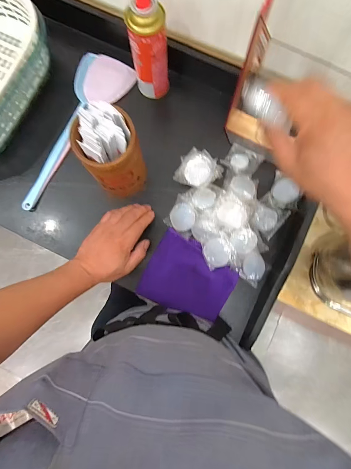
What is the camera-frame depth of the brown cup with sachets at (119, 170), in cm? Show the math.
Opposite edges: (115, 106), (140, 191)
Actual span across the line of sight ≈ 15.1 cm
Span in the image = √((140 − 115)² + (191 − 106)²) = 89 px
Focal length ≈ 260 px
Depth = focal length × actual span / span in the image = 260 × 15.1 / 89 = 44.1 cm
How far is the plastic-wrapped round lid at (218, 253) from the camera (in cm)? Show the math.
Opposite edges: (216, 237), (216, 268)
Actual span across the line of sight ≈ 5.8 cm
Span in the image = 268 − 237 = 31 px
Depth = focal length × actual span / span in the image = 260 × 5.8 / 31 = 48.6 cm
